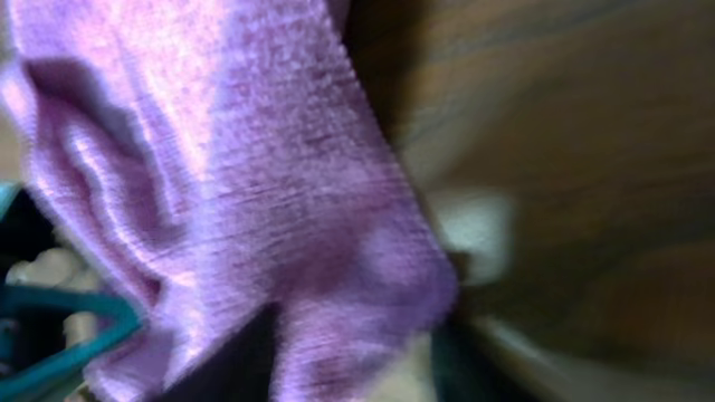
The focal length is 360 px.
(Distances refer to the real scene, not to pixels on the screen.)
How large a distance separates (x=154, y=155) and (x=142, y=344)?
108 mm

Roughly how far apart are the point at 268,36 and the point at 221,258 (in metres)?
0.055

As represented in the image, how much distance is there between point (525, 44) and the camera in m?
0.063

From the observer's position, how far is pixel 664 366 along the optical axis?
0.063 m

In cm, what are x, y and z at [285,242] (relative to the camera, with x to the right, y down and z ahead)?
(-1.7, 1.1, 9.2)

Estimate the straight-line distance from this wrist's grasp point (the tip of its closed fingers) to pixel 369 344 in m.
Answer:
0.006

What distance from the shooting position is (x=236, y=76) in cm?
8.2

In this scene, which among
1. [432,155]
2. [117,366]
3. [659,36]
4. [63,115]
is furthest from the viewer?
[117,366]

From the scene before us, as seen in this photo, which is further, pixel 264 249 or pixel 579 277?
pixel 264 249

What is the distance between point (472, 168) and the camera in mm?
74

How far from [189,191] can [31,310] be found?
13.8 centimetres

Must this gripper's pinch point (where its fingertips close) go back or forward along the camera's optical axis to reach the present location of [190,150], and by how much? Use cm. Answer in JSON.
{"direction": "forward", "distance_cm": 3.0}

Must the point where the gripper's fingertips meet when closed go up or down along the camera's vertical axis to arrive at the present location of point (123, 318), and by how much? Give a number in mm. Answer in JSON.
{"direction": "down", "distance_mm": 29}

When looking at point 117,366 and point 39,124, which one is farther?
point 117,366

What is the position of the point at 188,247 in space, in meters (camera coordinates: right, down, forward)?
(-0.067, 0.019, 0.146)

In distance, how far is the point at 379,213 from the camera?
8.5cm

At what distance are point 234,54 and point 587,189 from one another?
76 mm

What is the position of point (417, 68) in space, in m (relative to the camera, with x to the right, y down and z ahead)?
(0.013, -0.028, 0.076)

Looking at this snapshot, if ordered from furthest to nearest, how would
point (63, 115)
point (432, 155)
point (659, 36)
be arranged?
point (63, 115)
point (432, 155)
point (659, 36)

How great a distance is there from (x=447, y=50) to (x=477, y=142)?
1.9 centimetres

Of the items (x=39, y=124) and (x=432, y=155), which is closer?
(x=432, y=155)

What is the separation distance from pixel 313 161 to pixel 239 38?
0.031m

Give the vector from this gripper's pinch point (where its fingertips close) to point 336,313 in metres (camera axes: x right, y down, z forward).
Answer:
(-0.004, -0.004, 0.002)

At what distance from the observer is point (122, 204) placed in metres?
0.153

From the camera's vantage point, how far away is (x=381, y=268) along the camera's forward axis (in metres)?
0.088

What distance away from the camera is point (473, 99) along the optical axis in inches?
2.80

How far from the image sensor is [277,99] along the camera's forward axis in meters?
0.082
